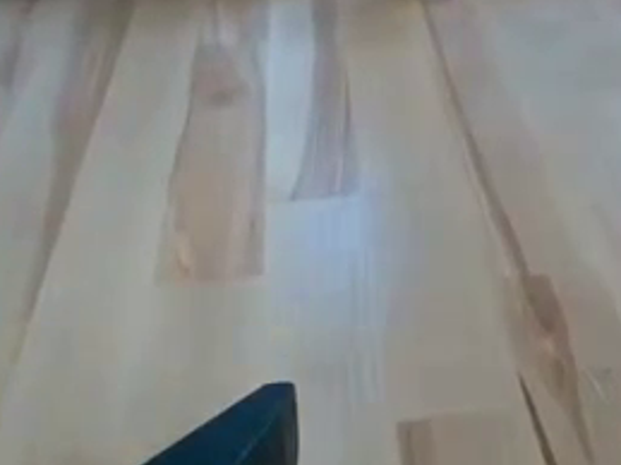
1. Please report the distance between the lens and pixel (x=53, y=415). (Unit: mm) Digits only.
267
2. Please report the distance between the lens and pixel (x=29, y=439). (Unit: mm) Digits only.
259
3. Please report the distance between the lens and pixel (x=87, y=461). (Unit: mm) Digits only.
250
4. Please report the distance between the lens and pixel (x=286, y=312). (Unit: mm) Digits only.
294
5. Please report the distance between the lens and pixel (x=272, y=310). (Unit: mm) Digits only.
296
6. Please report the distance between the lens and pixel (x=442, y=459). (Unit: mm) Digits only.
234
